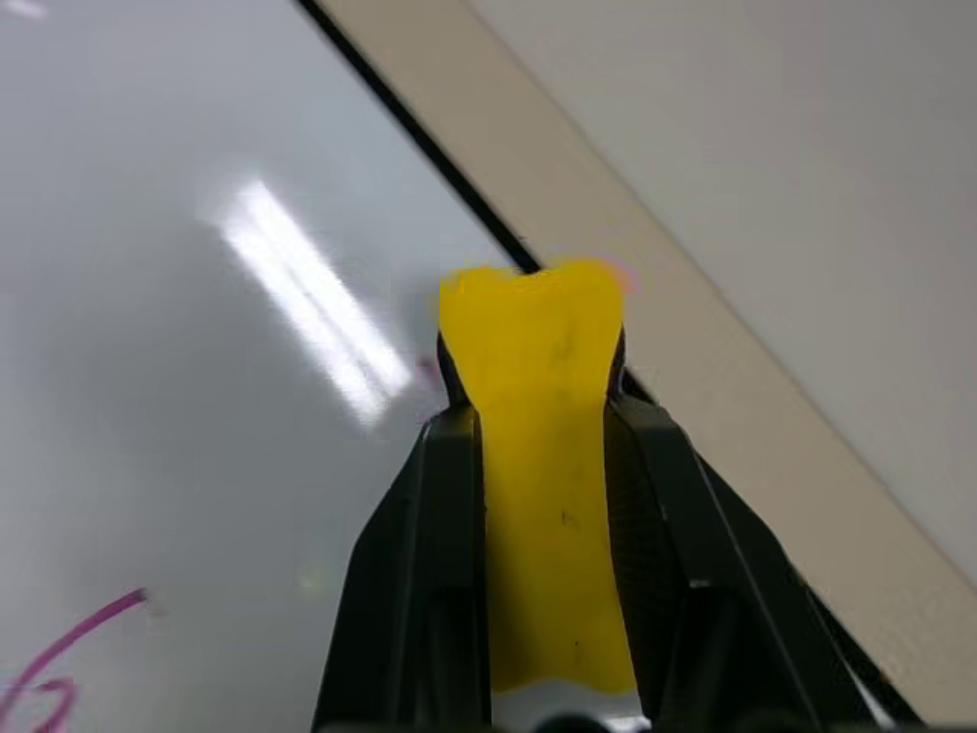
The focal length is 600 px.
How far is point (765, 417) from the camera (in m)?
0.12
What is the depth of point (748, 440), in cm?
12.0
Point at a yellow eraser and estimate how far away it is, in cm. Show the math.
Location: (538, 458)
Endpoints: (529, 275), (561, 681)
Span in pixels = √((561 − 529)² + (681 − 275)²) = 407 px
True span ≈ 6.3 cm
Depth = focal length × true span / span in pixels = 600 × 6.3 / 407 = 9.3 cm
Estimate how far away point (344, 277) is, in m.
0.12
